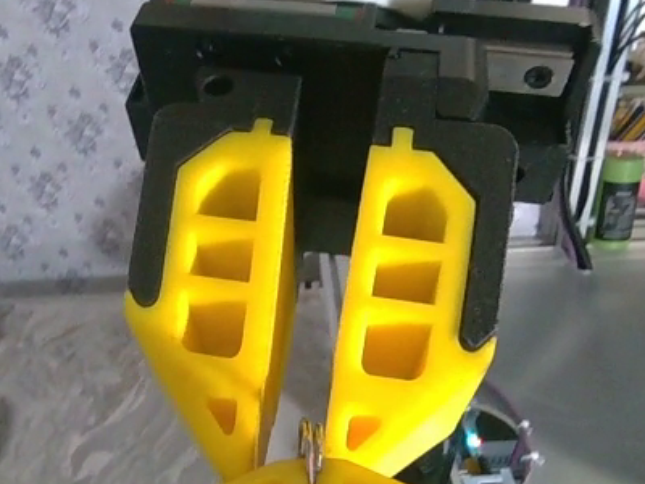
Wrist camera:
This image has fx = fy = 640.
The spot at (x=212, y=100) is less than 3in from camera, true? Nope.
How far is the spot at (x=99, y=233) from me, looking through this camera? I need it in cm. Maybe 75.0cm.
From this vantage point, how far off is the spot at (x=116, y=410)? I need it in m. 0.552m.
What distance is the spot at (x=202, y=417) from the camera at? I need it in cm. Roughly 10.1cm.
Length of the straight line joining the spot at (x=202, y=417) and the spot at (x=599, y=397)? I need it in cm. Approximately 53.7cm.
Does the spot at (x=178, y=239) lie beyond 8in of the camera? Nope.
